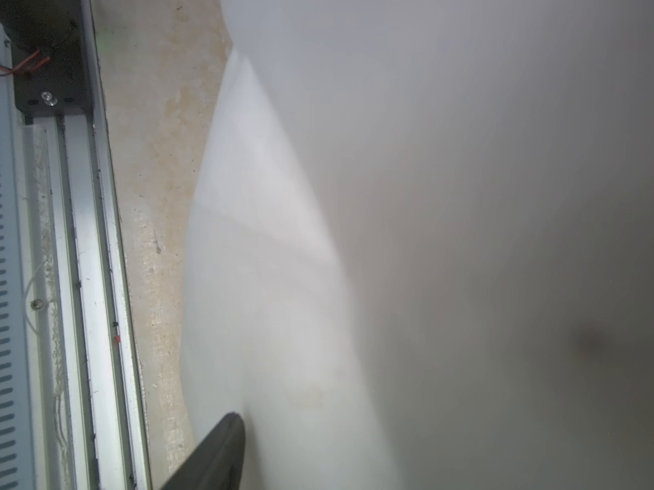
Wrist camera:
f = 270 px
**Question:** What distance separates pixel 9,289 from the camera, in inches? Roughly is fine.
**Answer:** It's roughly 11 in from the lens.

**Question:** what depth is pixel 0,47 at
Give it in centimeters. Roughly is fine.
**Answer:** Estimated at 34 cm.

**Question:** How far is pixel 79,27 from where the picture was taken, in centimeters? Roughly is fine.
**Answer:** It's 35 cm away.

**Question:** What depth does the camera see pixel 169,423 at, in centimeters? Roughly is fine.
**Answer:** Its depth is about 27 cm.

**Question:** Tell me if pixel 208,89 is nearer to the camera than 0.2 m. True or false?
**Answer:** False.

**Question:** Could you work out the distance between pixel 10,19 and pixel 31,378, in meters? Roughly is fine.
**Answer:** My estimate is 0.35 m.

